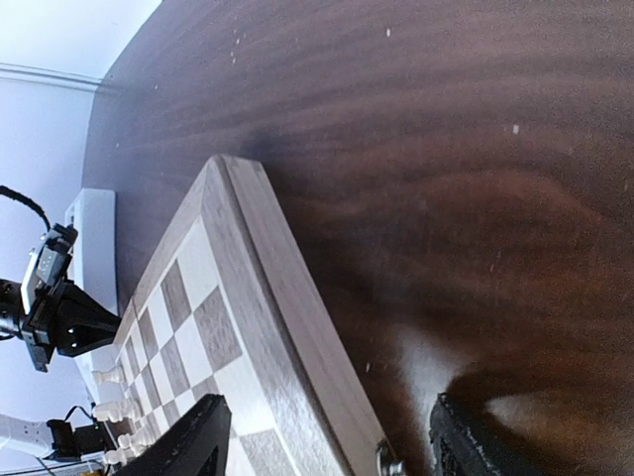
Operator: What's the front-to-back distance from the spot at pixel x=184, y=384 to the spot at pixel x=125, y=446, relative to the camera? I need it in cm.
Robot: Approximately 5.5 cm
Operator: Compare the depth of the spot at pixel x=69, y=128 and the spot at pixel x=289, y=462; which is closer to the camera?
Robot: The spot at pixel x=289, y=462
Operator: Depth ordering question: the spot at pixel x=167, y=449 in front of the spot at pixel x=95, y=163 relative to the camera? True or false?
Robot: True
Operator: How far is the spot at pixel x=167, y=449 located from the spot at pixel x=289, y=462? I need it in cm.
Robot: Approximately 5.2 cm
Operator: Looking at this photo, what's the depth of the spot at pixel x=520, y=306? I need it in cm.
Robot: Approximately 8.0 cm
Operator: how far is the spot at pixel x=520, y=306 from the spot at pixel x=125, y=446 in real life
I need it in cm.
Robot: Approximately 30.2 cm
